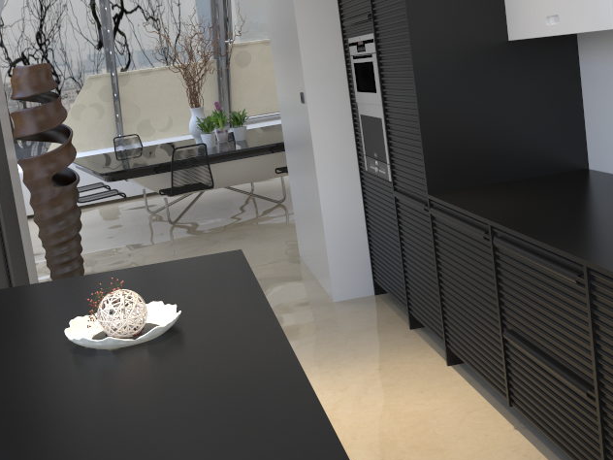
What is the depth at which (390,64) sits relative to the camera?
4402mm

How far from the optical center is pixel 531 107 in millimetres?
4120

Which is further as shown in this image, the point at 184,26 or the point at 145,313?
the point at 184,26

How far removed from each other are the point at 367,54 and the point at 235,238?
3636 millimetres

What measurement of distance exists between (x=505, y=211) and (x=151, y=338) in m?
1.69

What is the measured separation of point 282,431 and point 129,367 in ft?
2.10

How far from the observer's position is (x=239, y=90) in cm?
1239

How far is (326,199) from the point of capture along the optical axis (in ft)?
18.0

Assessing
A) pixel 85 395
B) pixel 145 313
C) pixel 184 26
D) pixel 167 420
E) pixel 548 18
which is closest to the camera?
pixel 167 420

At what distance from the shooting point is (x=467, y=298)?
3.84 metres

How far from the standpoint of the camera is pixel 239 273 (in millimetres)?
3053

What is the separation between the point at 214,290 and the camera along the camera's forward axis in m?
2.86

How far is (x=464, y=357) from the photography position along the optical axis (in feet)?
13.2

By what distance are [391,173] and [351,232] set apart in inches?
36.5

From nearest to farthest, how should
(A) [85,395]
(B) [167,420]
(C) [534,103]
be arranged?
(B) [167,420] < (A) [85,395] < (C) [534,103]

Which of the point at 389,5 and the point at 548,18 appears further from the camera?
the point at 389,5

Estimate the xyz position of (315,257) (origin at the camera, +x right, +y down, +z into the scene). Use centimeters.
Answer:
(6, 19, 611)

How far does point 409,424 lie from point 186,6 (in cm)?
907

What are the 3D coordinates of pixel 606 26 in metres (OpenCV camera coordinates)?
(1.10, -0.75, 3.17)

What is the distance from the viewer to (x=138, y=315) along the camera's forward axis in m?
2.44

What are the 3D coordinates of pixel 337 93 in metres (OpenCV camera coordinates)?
(0.19, -0.86, 5.38)

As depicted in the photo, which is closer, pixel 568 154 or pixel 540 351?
pixel 540 351

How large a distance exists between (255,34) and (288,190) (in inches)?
113
